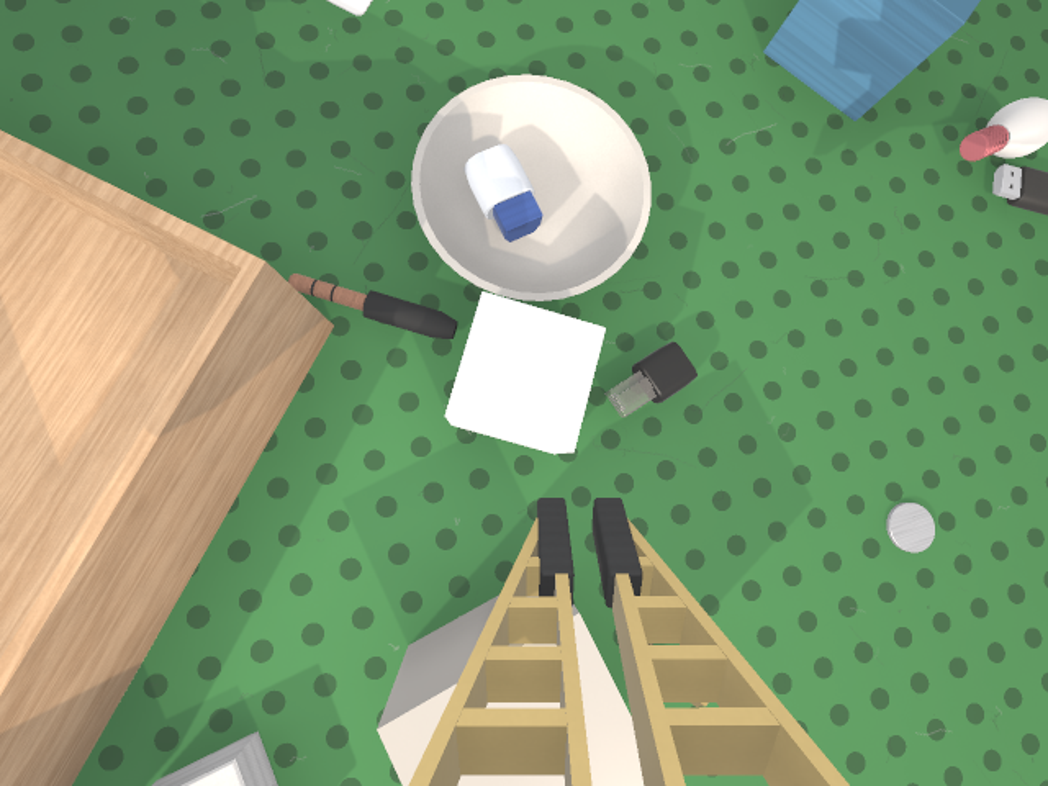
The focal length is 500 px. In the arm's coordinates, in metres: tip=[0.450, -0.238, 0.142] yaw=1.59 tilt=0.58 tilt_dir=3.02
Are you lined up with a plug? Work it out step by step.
Plug: at (654, 380)
Where the gripper would land: (528, 487)
Gap right in the image ≈ 0.047 m
Gap up in the image ≈ 0.040 m
Image right, in the arm's axes = (cos(yaw), sin(yaw)) = (cos(1.59), sin(1.59)) = (-0.019, 1.000)
Image up, in the arm's axes = (-sin(yaw), cos(yaw)) = (-1.000, -0.019)
Move = gap right × image right + gap up × image up = 0.047 × (-0.019, 1.000) + 0.040 × (-1.000, -0.019) = (-0.041, 0.046) m
New position = tip + move = (0.450, -0.238) + (-0.041, 0.046) = (0.409, -0.192) m
Distance to move = √((-0.041)² + 0.046²) = 0.062 m
Lined up (within 0.02 m)? 0.062 ≥ 0.02, so no
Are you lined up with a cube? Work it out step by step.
Cube: at (524, 375)
Where the gripper would land: (528, 487)
Gap right in the image ≈ -0.004 m
Gap up in the image ≈ 0.037 m
Image right, in the arm's axes = (cos(yaw), sin(yaw)) = (cos(1.59), sin(1.59)) = (-0.019, 1.000)
Image up, in the arm's axes = (-sin(yaw), cos(yaw)) = (-1.000, -0.019)
Move = gap right × image right + gap up × image up = -0.004 × (-0.019, 1.000) + 0.037 × (-1.000, -0.019) = (-0.037, -0.005) m
New position = tip + move = (0.450, -0.238) + (-0.037, -0.005) = (0.413, -0.243) m
Distance to move = √((-0.037)² + (-0.005)²) = 0.037 m
Lined up (within 0.02 m)? 0.037 ≥ 0.02, so no
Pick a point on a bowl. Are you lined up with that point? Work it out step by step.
Bowl: at (564, 172)
Where the gripper would land: (528, 487)
Gap right in the image ≈ 0.015 m
Gap up in the image ≈ 0.129 m
Image right, in the arm's axes = (cos(yaw), sin(yaw)) = (cos(1.59), sin(1.59)) = (-0.019, 1.000)
Image up, in the arm's axes = (-sin(yaw), cos(yaw)) = (-1.000, -0.019)
Move = gap right × image right + gap up × image up = 0.015 × (-0.019, 1.000) + 0.129 × (-1.000, -0.019) = (-0.129, 0.013) m
New position = tip + move = (0.450, -0.238) + (-0.129, 0.013) = (0.321, -0.225) m
Distance to move = √((-0.129)² + 0.013²) = 0.130 m
Lined up (within 0.02 m)? 0.130 ≥ 0.02, so no
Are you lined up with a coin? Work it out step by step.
Coin: at (911, 528)
Where the gripper would land: (528, 487)
Gap right in the image ≈ 0.156 m
Gap up in the image ≈ -0.017 m
Image right, in the arm's axes = (cos(yaw), sin(yaw)) = (cos(1.59), sin(1.59)) = (-0.019, 1.000)
Image up, in the arm's axes = (-sin(yaw), cos(yaw)) = (-1.000, -0.019)
Move = gap right × image right + gap up × image up = 0.156 × (-0.019, 1.000) + (-0.017) × (-1.000, -0.019) = (0.014, 0.156) m
New position = tip + move = (0.450, -0.238) + (0.014, 0.156) = (0.464, -0.082) m
Distance to move = √(0.014² + 0.156²) = 0.157 m
Lined up (within 0.02 m)? 0.157 ≥ 0.02, so no
